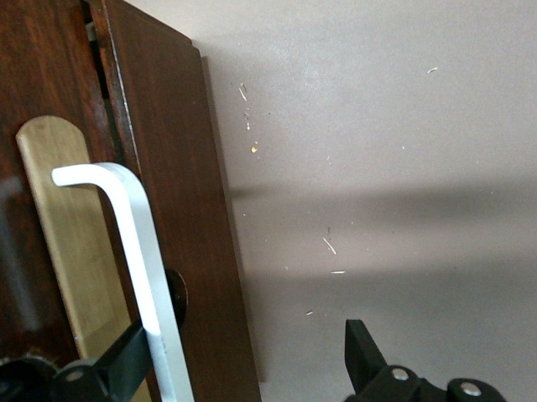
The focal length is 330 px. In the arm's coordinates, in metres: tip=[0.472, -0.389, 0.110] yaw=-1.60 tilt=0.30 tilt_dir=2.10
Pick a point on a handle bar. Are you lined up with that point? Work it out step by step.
Handle bar: at (135, 251)
Spot straight below the gripper: (294, 245)
Gap right in the picture ≈ -0.032 m
Gap up in the picture ≈ 0.054 m
Picture right, in the arm's axes = (cos(yaw), sin(yaw)) = (cos(-1.60), sin(-1.60)) = (-0.029, -1.000)
Picture up, in the arm's axes = (-sin(yaw), cos(yaw)) = (1.000, -0.029)
Move = gap right × picture right + gap up × picture up = -0.032 × (-0.029, -1.000) + 0.054 × (1.000, -0.029) = (0.055, 0.030) m
Goal = tip + move = (0.472, -0.389) + (0.055, 0.030) = (0.527, -0.359) m
Distance to move = √(0.055² + 0.030²) = 0.063 m
Lined up (within 0.02 m)? 0.063 ≥ 0.02, so no
